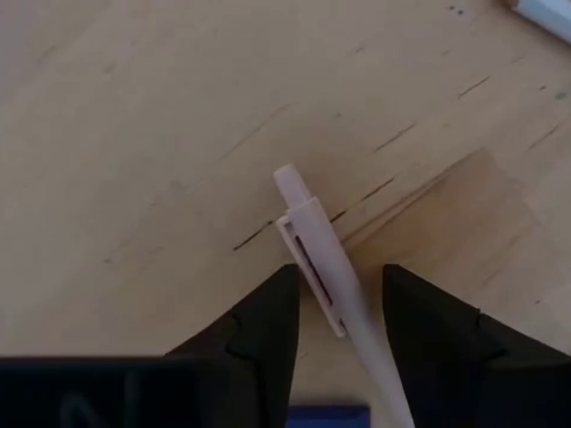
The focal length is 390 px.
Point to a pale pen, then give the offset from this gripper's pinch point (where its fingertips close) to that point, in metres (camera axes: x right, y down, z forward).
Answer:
(326, 268), offset (-0.006, -0.005, 0.001)

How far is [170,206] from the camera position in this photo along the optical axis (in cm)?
11.2

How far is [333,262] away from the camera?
4.28 inches

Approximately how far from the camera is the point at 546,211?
0.347ft

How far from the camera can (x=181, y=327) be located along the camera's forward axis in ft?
0.38

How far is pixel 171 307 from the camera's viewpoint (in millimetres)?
116

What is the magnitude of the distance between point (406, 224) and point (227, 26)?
73mm

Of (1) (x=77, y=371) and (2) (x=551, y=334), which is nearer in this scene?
(1) (x=77, y=371)

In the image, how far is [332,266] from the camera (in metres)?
0.11

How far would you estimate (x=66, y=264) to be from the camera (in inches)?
4.57

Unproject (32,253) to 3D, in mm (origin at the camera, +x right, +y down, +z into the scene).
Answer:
(-73, 12, 116)

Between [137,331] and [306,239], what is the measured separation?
58 mm

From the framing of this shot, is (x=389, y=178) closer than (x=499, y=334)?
No

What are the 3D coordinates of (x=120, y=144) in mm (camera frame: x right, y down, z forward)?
(-46, -19, 111)

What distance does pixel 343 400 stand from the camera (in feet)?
0.38

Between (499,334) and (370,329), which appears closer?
(499,334)

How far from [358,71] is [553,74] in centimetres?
5.4
